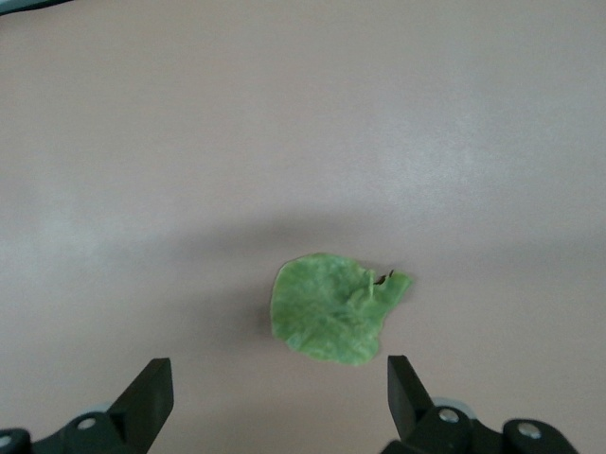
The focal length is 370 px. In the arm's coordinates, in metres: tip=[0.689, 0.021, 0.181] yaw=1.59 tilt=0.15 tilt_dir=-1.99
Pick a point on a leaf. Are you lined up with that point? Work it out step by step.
Leaf: pixel (331, 307)
Spot straight below the gripper: (318, 280)
Offset right in the image ≈ 0.012 m
Offset up in the image ≈ -0.026 m
Image right, in the arm's axes = (cos(yaw), sin(yaw)) = (cos(1.59), sin(1.59)) = (-0.019, 1.000)
Image up, in the arm's axes = (-sin(yaw), cos(yaw)) = (-1.000, -0.019)
Move = offset right × image right + offset up × image up = 0.012 × (-0.019, 1.000) + (-0.026) × (-1.000, -0.019) = (0.026, 0.012) m
New position = tip + move = (0.689, 0.021) + (0.026, 0.012) = (0.715, 0.033) m
Distance to move = √(0.026² + 0.012²) = 0.029 m
Lined up (within 0.02 m)? 0.029 ≥ 0.02, so no
